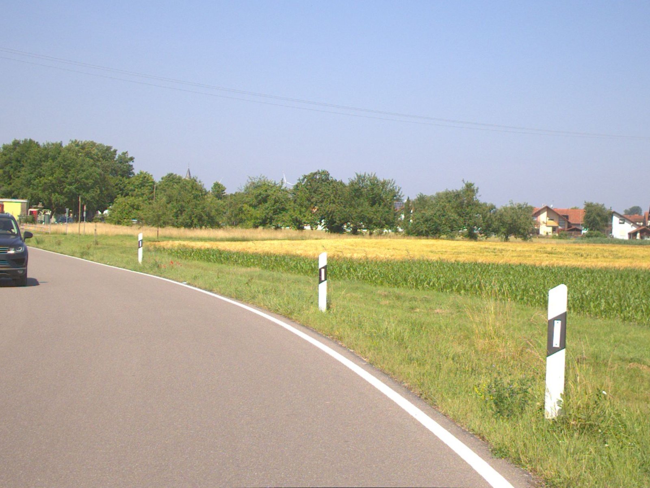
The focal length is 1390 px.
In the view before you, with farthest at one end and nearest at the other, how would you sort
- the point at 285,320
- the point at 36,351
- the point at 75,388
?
the point at 285,320, the point at 36,351, the point at 75,388

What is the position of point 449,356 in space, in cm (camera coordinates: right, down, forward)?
(150, 134, 1680)

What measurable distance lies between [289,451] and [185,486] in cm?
137

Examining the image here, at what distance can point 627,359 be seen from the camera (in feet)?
73.9

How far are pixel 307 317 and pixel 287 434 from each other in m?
11.5

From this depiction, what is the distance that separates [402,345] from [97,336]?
4493mm

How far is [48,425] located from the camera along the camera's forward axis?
10579mm

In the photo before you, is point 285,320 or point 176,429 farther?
point 285,320

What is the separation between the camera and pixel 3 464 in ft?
28.8

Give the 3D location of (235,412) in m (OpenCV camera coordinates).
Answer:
(-0.72, 1.34, 11.13)

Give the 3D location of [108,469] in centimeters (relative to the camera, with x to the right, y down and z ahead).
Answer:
(-134, 138, 861)

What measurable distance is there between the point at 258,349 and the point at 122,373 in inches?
119

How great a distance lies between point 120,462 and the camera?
8.78m

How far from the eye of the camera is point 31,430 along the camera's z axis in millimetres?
10168

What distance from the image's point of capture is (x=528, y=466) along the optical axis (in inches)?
331

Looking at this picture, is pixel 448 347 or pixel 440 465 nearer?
pixel 440 465

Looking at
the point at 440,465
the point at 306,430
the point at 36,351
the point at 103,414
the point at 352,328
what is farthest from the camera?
the point at 352,328

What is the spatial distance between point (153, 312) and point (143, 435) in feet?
44.5

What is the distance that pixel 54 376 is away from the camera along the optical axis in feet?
45.7

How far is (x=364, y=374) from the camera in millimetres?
13839

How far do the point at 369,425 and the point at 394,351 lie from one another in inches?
212

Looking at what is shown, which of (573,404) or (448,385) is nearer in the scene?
(573,404)

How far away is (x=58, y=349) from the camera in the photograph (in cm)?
1689
